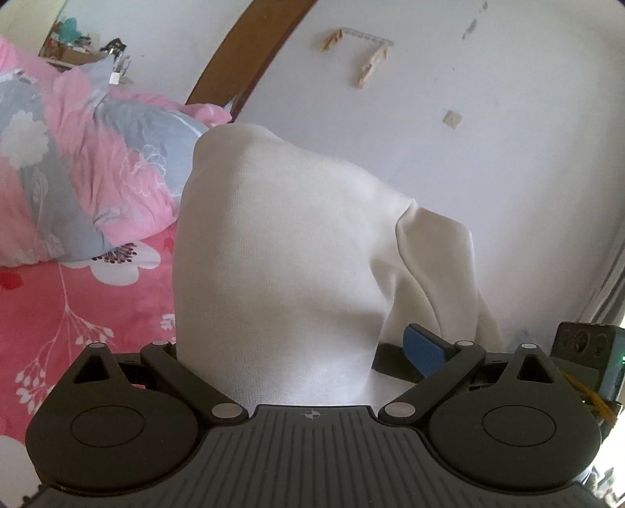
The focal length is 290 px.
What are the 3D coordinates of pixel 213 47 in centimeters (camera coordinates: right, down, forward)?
(-95.8, -204.6, 217.6)

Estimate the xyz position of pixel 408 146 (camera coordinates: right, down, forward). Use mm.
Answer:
(520, -615, 1467)

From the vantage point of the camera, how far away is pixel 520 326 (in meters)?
1.23

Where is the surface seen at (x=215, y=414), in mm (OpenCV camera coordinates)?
(-24, 38, 62)

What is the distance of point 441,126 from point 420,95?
0.24m

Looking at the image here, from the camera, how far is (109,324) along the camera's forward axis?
1.193 ft

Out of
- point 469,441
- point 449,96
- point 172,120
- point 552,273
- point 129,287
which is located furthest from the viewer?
point 449,96

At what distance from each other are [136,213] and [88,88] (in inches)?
15.80

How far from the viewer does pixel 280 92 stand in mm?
1857

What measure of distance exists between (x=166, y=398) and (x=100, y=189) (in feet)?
1.80

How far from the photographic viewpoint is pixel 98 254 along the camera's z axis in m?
0.45

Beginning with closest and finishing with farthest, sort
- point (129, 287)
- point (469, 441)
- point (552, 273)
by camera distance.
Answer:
point (469, 441) → point (129, 287) → point (552, 273)

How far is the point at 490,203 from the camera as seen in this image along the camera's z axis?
1285mm

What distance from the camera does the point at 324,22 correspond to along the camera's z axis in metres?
1.67

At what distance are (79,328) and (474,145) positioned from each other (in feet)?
5.55

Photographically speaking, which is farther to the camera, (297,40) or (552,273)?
(297,40)

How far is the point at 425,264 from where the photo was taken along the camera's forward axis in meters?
0.18

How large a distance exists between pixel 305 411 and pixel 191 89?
10.093 ft

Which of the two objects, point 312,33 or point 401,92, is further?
point 312,33

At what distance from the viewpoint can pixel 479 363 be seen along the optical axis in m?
0.08

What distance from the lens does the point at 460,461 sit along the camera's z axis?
4.4cm

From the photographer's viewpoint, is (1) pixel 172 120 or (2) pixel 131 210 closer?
(2) pixel 131 210

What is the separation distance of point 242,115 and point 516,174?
1.92 metres
